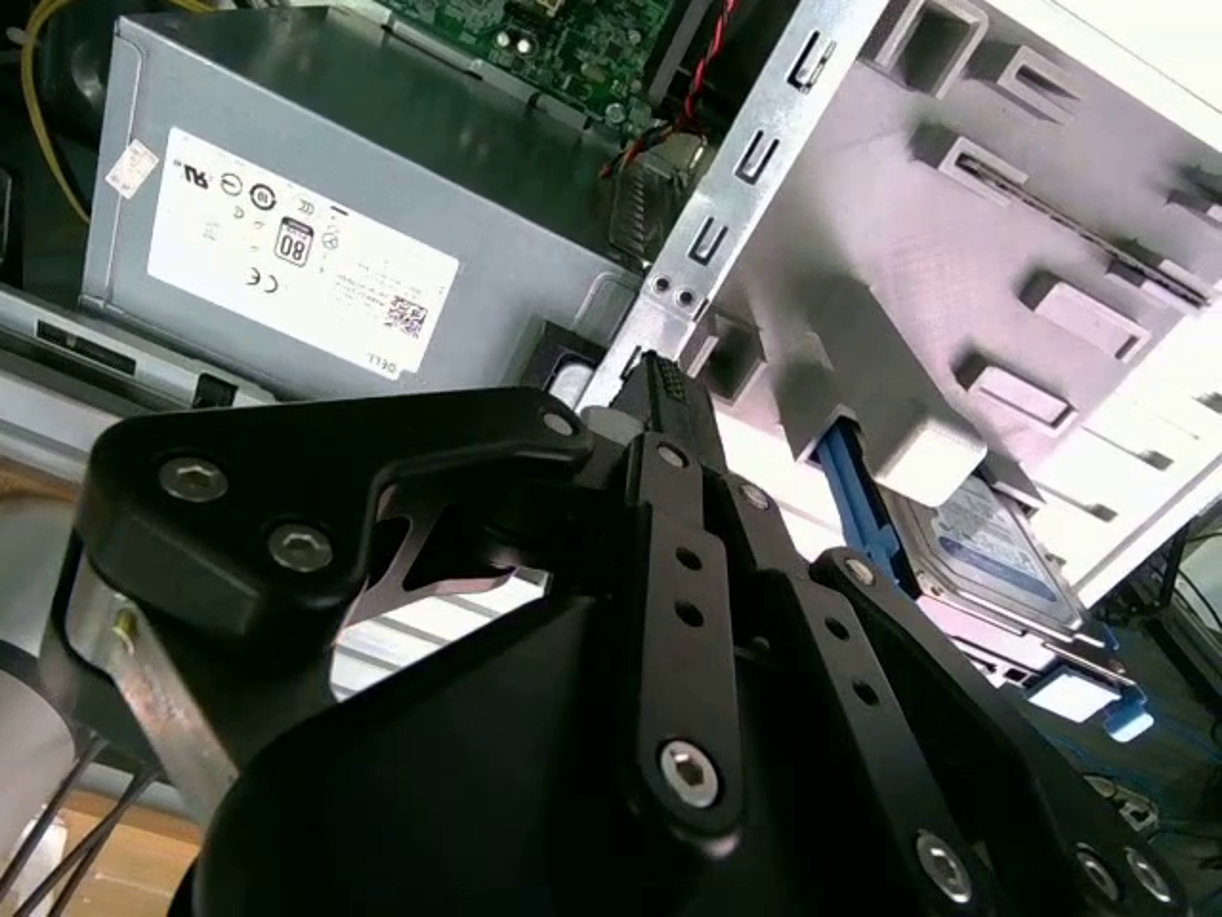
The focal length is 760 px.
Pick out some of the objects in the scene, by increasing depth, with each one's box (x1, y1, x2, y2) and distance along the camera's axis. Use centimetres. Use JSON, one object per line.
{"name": "red black twisted wire", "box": [600, 0, 737, 178], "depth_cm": 23.9}
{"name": "hard drive", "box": [880, 478, 1107, 684], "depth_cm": 29.3}

